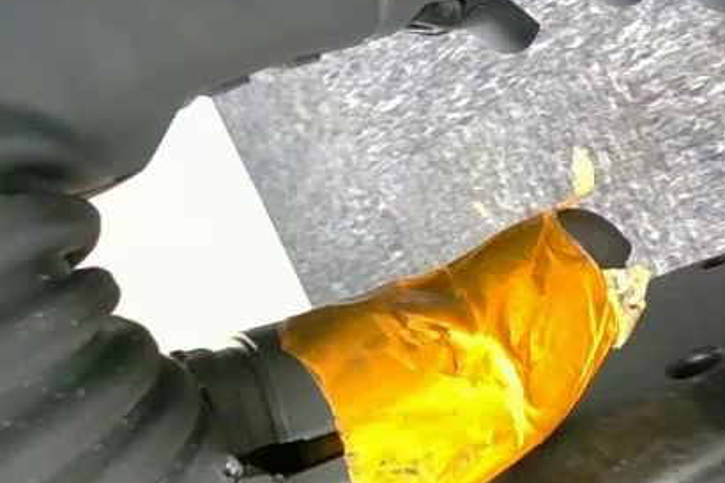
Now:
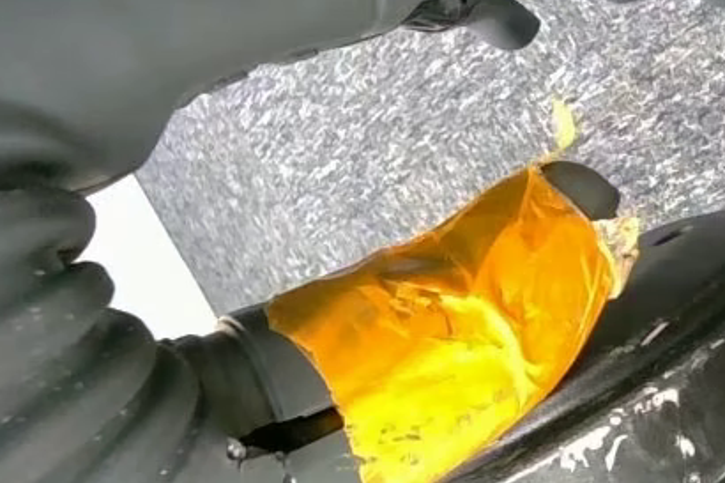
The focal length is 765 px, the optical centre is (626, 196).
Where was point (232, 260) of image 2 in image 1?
[295, 184]
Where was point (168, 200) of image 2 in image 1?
[238, 120]
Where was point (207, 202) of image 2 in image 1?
[275, 125]
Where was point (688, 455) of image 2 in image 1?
out of view
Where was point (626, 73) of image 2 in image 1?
[704, 33]
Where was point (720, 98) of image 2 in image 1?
out of view
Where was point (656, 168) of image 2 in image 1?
out of view
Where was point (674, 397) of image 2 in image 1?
out of view
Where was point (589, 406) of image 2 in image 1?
out of view
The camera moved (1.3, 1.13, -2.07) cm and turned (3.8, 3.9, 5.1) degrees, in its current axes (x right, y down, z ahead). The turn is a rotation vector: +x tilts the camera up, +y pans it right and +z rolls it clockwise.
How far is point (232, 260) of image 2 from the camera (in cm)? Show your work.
In image 1: (295, 184)
Lens distortion: small
Without the rotation = (295, 184) rotated by (-3.8, -3.9, -5.1) degrees = (233, 268)
Disparity in y = 268 - 260 = 8 px, too small to triangulate
Depth by eye: about 135.5 cm
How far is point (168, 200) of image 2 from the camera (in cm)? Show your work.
In image 1: (238, 120)
Lens distortion: small
Without the rotation = (238, 120) rotated by (-3.8, -3.9, -5.1) degrees = (168, 207)
Disparity in y = 207 - 200 = 7 px, too small to triangulate
Depth by eye: about 142.1 cm
